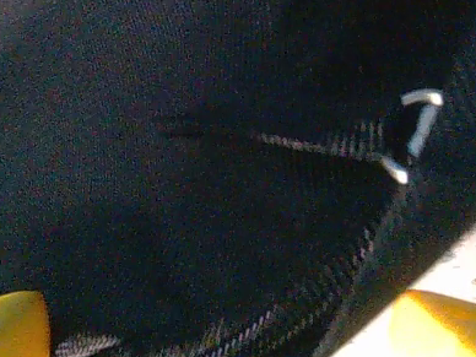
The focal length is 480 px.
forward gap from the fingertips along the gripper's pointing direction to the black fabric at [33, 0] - 91 mm.
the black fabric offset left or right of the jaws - 60 mm to the left.
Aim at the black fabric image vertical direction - Up.
